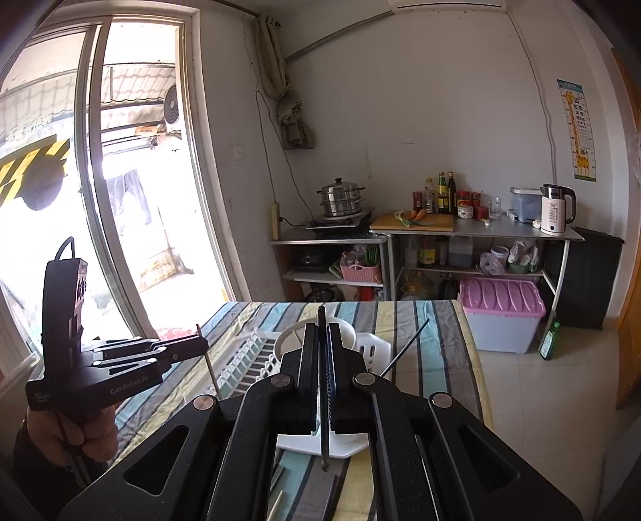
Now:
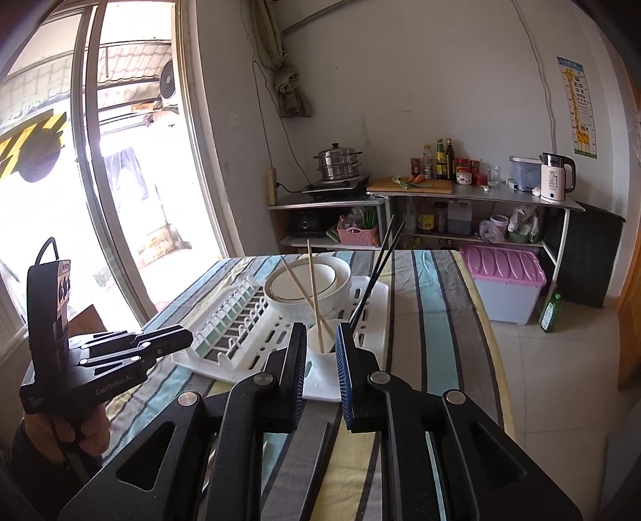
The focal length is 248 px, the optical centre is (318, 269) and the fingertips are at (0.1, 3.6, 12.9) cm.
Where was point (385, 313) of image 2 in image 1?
[387, 372]
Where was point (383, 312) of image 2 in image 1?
[385, 371]
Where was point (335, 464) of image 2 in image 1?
[342, 509]
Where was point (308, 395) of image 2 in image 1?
[317, 453]
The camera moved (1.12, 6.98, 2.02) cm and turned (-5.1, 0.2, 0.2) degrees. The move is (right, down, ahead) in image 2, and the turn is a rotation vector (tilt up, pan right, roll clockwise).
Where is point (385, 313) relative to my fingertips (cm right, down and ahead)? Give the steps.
In image 1: (387, 372)
Lens distortion: too large to triangulate
Depth by eye: about 36.3 cm
Right of the camera: about 10.2 cm
Down from the camera: about 6.7 cm
From the fingertips = (right, down, depth) - fingertips = (10.2, 6.7, 36.3) - (0.1, 3.6, 12.9) = (10.1, 3.1, 23.4) cm
Between the fingers? no
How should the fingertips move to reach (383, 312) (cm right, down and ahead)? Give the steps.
In image 1: (385, 371)
Lens distortion: too large to triangulate
Depth by eye: about 36.6 cm
Right of the camera: about 10.0 cm
Down from the camera: about 6.6 cm
From the fingertips = (right, down, depth) - fingertips = (10.0, 6.6, 36.6) - (0.1, 3.6, 12.9) = (9.9, 3.0, 23.7) cm
Between the fingers? no
